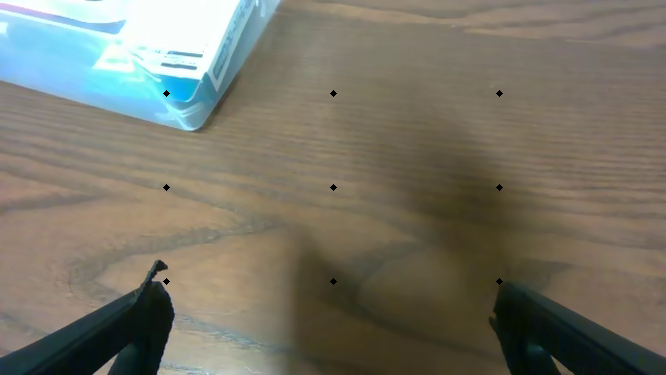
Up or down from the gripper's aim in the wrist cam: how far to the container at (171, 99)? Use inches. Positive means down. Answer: -1.4
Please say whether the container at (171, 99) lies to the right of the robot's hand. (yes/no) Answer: No.
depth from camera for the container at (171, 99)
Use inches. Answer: 7.9
